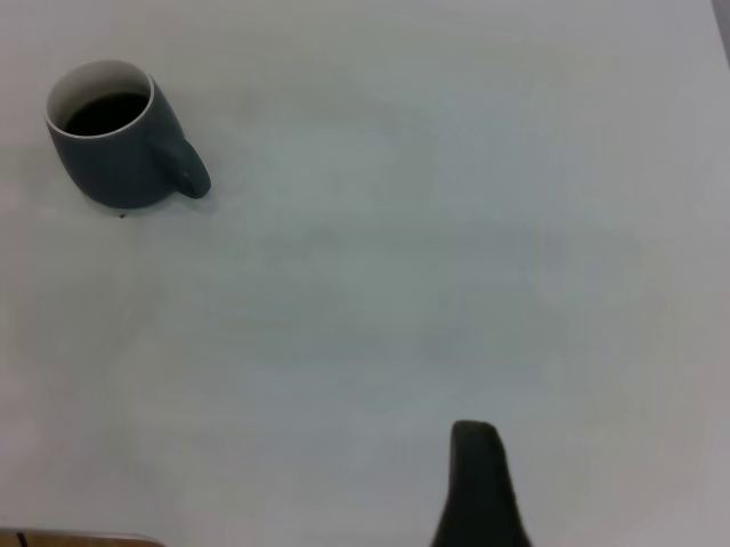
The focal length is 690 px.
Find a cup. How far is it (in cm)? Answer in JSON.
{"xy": [118, 136], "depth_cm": 49.9}
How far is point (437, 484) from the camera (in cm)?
46.1
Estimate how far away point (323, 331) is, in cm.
51.6
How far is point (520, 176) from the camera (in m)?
0.584
